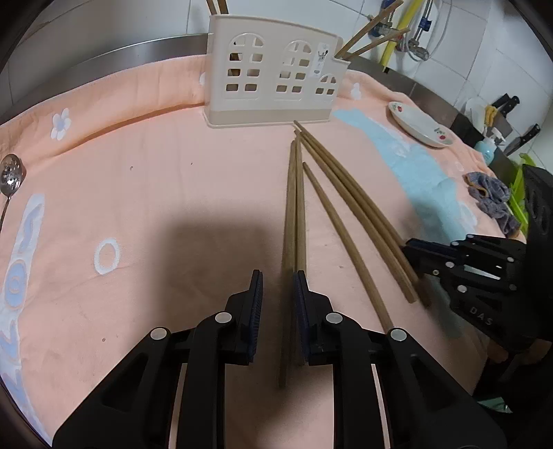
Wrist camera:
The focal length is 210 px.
Operator: please estimate depth for the surface at (258, 121)
[cm] Format: JSON
Robot: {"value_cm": 25.2}
Operator: please estimate depth for the surface at (176, 179)
[cm] Format: JSON
Robot: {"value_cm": 17.3}
Operator: please estimate depth for the surface at (242, 42)
[cm] Format: JSON
Robot: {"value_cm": 15.9}
Operator: please estimate depth for the surface at (251, 221)
[cm] Format: JSON
Robot: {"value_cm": 16.0}
Operator: please estimate depth for the surface at (398, 60)
[cm] Format: JSON
Robot: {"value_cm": 38.4}
Operator: please estimate depth for the surface at (202, 137)
[cm] Format: JSON
Robot: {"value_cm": 21.8}
Operator: What is the distance between the camera and the surface at (145, 74) in cm? Format: JSON
Robot: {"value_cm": 18.9}
